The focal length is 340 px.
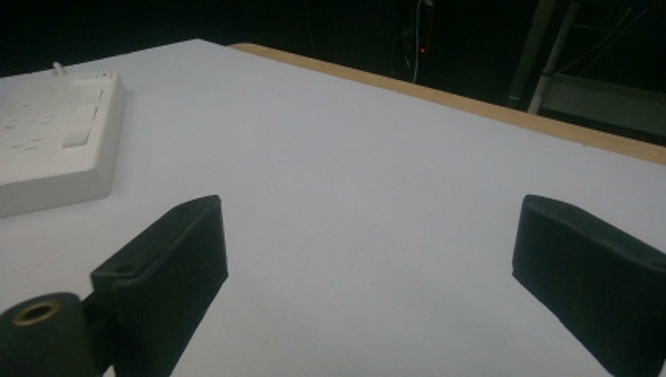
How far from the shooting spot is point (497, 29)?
5.412 ft

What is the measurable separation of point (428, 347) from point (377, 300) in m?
0.032

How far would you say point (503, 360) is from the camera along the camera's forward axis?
150mm

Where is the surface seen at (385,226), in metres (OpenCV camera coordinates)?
(0.034, 0.025, 0.220)

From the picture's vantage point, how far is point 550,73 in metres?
1.463

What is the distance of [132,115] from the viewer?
346 mm

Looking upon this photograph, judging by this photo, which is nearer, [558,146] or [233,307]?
[233,307]

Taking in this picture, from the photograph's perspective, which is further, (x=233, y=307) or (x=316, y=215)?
(x=316, y=215)

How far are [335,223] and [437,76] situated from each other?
2009 millimetres

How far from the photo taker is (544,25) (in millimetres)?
1422

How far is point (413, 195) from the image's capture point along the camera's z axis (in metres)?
0.249

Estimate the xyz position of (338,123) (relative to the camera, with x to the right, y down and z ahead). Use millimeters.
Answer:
(6, -66, 345)

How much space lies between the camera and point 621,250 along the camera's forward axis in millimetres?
66

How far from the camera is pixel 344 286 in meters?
0.181

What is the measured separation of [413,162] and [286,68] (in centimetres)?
28.7

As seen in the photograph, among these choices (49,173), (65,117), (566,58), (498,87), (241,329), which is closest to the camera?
(241,329)

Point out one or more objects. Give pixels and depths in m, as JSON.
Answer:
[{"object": "power strip", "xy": [55, 142], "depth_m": 0.250}]

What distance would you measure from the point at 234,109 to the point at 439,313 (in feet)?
0.959
